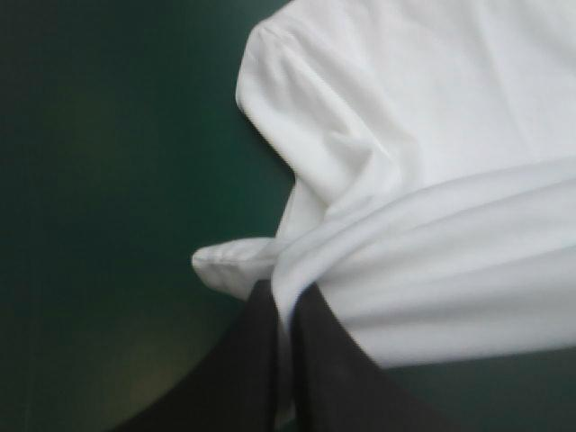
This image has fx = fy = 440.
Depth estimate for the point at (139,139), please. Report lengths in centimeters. 29.0 centimetres.
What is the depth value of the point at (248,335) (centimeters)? 8.7 centimetres.
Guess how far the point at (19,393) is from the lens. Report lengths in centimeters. 26.3 centimetres.
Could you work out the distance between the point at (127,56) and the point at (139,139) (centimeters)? 6.4 centimetres.
